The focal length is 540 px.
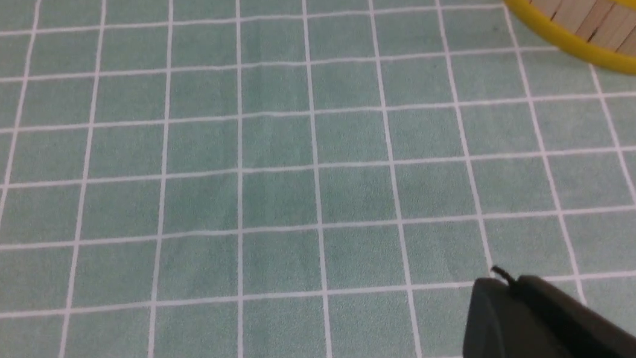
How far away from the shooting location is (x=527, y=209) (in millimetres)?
327

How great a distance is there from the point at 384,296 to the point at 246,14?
0.218 m

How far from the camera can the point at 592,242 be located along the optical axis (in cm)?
31.9

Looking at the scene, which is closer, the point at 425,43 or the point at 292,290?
the point at 292,290

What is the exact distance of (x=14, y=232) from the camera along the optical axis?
313 mm

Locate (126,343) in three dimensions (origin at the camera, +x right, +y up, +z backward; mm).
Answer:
(-102, -88, -288)

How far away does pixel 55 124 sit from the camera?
34.6 centimetres

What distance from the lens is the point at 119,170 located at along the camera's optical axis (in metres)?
0.332

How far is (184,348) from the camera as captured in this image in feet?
0.943

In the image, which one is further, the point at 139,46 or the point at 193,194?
the point at 139,46

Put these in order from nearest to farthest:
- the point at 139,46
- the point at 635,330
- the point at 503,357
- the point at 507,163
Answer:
the point at 503,357 < the point at 635,330 < the point at 507,163 < the point at 139,46

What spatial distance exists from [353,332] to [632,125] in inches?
8.70

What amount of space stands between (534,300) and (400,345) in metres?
0.200

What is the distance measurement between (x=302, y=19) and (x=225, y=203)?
14.8cm

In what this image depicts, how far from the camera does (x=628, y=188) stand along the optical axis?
334mm

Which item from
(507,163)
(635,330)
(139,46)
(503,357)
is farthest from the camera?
(139,46)

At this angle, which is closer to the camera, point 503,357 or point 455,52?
point 503,357

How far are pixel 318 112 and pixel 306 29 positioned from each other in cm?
6.9

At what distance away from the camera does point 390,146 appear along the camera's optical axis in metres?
0.343

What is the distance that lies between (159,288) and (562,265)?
0.742 feet

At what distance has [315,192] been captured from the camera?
32.9 centimetres

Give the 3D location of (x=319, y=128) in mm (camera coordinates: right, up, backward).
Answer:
(1, 32, -348)

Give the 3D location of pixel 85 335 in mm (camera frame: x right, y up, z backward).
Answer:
(-125, -84, -289)
